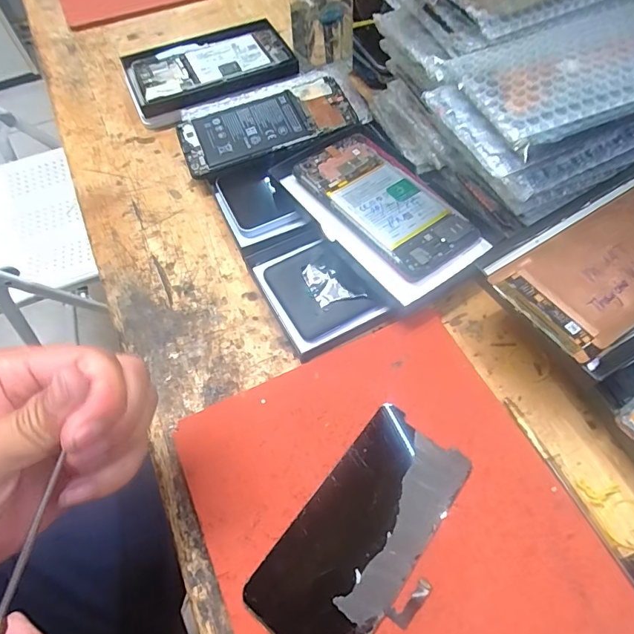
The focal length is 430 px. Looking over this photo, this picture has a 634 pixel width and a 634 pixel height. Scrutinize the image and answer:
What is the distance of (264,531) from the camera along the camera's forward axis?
25.2cm

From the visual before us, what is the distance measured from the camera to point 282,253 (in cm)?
36.1

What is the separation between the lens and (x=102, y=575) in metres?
0.342

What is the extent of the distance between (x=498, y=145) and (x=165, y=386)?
10.77 inches

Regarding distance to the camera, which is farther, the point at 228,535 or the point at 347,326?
the point at 347,326

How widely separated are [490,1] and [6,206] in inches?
35.50

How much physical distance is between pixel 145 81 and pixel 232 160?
16.4 cm

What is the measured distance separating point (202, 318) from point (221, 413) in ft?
0.272

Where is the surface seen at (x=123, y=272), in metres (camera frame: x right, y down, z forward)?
(-0.162, -0.038, 0.363)

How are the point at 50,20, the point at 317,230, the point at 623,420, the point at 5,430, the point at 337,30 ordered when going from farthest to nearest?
the point at 50,20, the point at 337,30, the point at 317,230, the point at 623,420, the point at 5,430

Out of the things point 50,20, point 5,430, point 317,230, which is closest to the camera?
point 5,430

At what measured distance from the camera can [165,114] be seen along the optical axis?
0.447 meters

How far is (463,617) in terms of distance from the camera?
0.749 feet

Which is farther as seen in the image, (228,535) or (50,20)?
(50,20)

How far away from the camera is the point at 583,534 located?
24.6 centimetres

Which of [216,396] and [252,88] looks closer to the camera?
[216,396]

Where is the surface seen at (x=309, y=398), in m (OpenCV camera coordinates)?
(-0.005, 0.055, 0.295)

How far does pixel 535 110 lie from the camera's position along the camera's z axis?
25.5 centimetres

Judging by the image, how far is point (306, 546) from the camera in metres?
0.247

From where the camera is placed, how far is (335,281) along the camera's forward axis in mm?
339

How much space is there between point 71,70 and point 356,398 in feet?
1.732

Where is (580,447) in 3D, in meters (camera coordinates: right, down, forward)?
(0.169, 0.084, 0.276)

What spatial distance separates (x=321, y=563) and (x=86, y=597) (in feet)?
0.712
